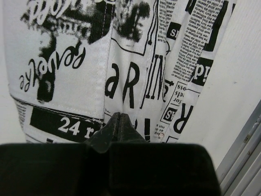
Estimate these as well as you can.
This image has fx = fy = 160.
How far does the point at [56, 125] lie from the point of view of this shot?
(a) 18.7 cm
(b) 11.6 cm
a
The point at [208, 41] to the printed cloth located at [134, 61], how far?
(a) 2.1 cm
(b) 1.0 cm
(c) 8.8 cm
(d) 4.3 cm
c
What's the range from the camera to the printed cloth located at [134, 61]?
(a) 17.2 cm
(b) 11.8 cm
a
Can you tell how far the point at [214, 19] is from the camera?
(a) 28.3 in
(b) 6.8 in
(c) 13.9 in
b
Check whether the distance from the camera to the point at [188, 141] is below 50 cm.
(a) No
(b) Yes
b
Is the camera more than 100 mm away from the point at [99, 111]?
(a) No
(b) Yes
b
